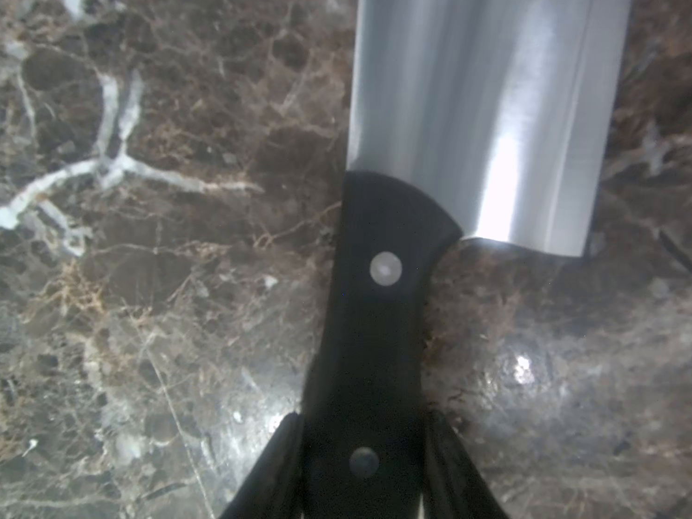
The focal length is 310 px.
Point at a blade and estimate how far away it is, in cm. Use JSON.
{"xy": [489, 48], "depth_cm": 8.0}
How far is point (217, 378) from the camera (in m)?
0.099
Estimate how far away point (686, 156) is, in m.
0.082
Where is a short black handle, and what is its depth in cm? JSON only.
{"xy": [361, 403], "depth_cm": 7.8}
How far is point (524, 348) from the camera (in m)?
0.090
